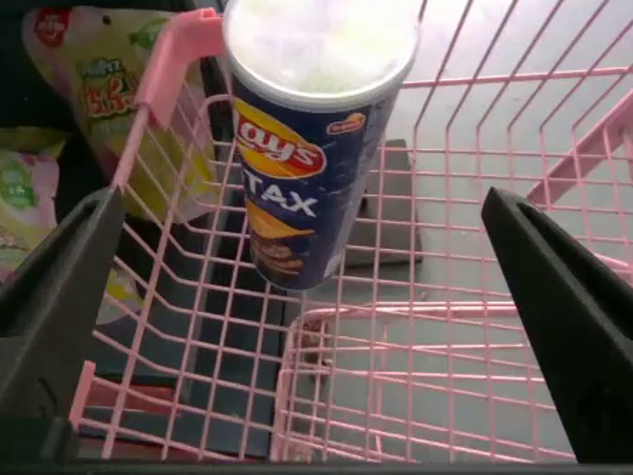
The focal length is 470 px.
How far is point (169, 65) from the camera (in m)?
0.309
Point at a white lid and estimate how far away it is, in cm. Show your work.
Location: (319, 19)
Opposite edges: (225, 35), (416, 35)
Size in the image = 416 − 225 = 191 px
Real size ≈ 7.0 cm
Depth = focal length × real size ÷ size in the image = 470 × 7.0 ÷ 191 = 17.2 cm
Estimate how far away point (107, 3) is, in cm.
40.4
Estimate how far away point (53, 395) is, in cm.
8.3
